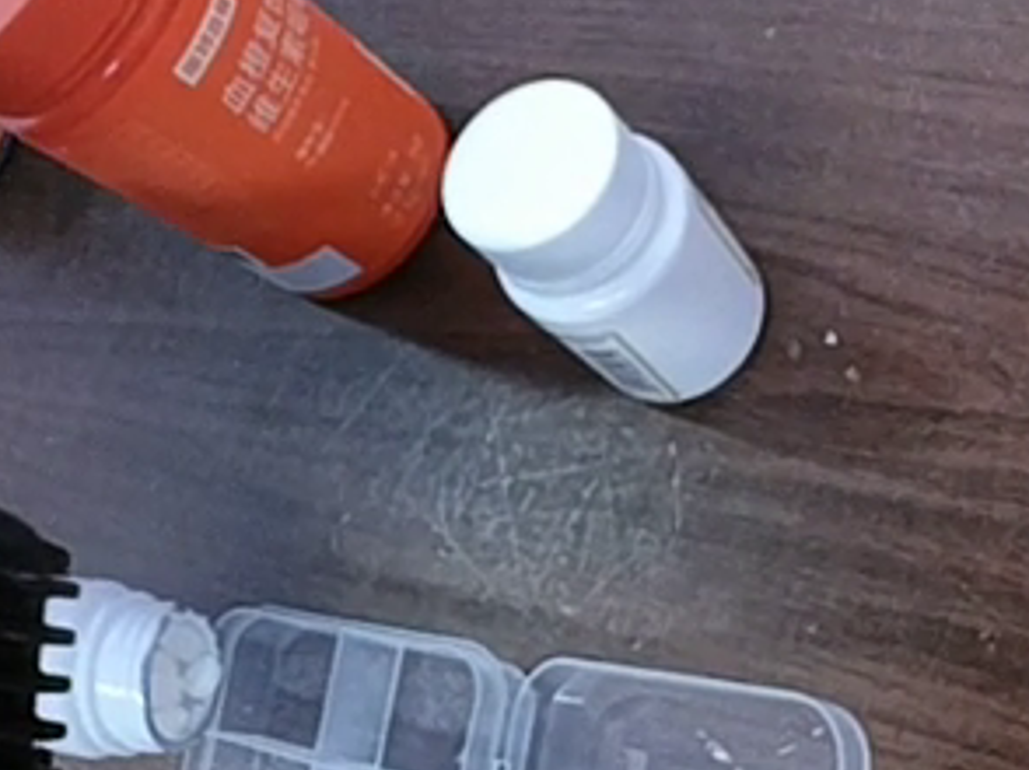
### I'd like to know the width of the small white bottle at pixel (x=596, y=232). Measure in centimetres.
3.2 centimetres.

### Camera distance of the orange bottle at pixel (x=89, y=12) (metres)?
0.168 metres.

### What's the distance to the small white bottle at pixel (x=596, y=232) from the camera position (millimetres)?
161 millimetres.

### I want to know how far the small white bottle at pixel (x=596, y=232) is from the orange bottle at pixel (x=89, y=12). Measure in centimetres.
9.0 centimetres.

